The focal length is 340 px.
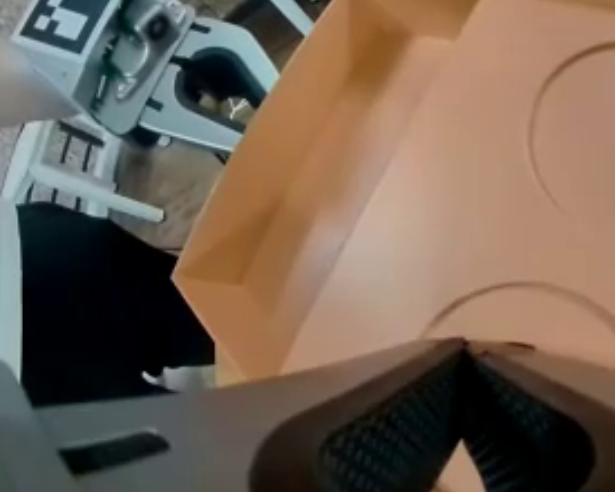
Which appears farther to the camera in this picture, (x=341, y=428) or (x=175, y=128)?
(x=175, y=128)

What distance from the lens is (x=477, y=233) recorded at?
0.315 ft

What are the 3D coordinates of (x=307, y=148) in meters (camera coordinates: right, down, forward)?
(-0.002, -0.067, 0.238)

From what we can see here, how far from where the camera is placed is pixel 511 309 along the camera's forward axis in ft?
0.280

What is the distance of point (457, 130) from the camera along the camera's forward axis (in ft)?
0.349

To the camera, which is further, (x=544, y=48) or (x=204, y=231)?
(x=204, y=231)

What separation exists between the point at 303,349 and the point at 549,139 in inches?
4.58

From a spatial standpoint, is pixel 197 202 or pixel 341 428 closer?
pixel 341 428

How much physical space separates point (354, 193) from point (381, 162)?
1.02 inches

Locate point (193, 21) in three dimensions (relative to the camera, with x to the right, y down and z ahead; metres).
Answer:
(-0.093, -0.148, 0.220)

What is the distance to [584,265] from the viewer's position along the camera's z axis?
7.2 centimetres

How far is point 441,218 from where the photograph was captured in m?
0.105

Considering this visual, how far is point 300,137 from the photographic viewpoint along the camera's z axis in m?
0.230

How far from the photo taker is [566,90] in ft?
0.263

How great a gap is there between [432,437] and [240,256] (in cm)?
18.1

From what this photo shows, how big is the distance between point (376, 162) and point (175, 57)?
6.22 inches

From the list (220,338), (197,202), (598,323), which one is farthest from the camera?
(197,202)

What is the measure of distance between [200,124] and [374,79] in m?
0.122

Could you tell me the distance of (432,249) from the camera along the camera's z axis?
0.346ft

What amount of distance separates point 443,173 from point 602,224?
56mm

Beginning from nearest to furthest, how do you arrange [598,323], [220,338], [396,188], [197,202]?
[598,323], [396,188], [220,338], [197,202]

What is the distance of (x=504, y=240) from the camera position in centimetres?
9.0

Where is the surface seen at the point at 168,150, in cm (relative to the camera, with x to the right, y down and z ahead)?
(-79.5, -48.9, 195.7)
